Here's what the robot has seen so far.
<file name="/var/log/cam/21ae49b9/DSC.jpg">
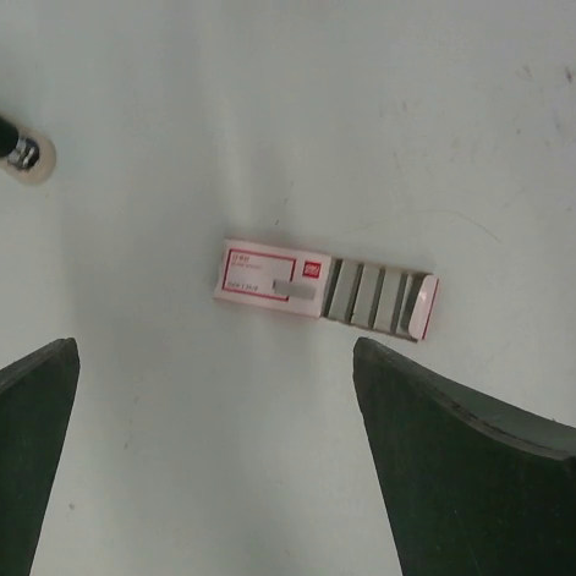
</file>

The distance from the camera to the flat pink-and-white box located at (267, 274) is 29.8 centimeters.
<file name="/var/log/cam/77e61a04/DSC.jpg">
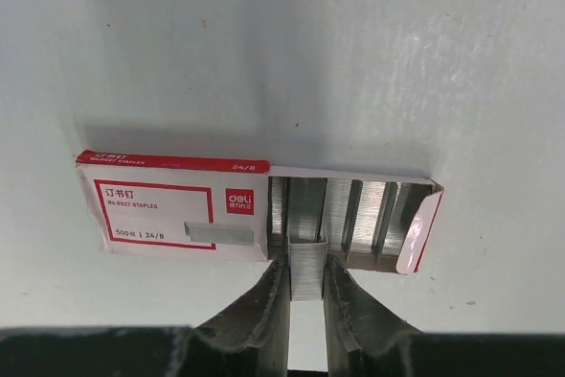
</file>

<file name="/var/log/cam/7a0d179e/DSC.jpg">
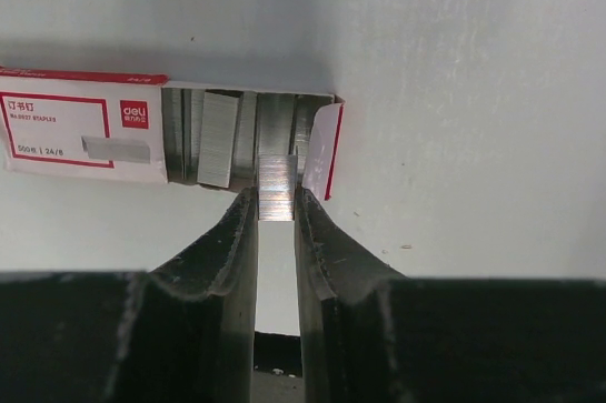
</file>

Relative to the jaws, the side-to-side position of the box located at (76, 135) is 7.2 centimeters to the left.
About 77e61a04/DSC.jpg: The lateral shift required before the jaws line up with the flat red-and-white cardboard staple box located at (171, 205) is 4.9 centimeters to the left.
